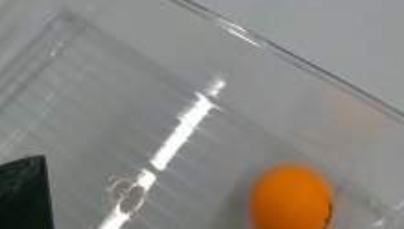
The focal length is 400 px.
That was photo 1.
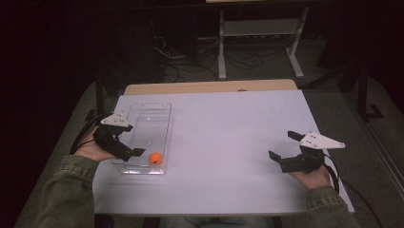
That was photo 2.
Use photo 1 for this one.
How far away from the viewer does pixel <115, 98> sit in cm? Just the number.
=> 25.9
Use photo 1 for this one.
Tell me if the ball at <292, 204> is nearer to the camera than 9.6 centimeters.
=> Nope.
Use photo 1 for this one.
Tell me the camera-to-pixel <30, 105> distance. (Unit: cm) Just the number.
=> 26.3
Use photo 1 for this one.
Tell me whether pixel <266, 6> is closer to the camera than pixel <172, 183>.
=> Nope.
